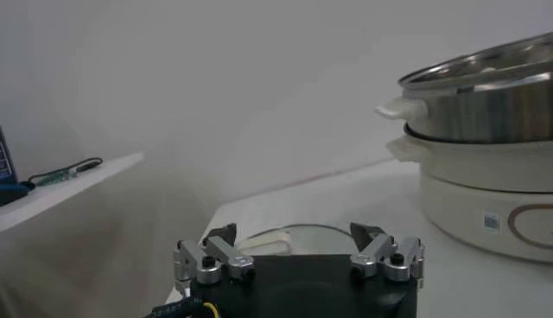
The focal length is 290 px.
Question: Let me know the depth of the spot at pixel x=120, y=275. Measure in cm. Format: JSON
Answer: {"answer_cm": 88.8}

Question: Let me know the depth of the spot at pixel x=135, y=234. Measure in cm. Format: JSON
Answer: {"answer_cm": 84.3}

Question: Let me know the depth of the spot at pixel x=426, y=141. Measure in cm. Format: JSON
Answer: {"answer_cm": 35.1}

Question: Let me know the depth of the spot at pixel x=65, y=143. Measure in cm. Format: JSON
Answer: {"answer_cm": 77.3}

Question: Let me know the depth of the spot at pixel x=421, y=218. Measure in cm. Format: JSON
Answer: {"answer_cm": 44.6}

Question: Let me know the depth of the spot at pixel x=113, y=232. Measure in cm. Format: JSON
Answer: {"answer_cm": 84.6}

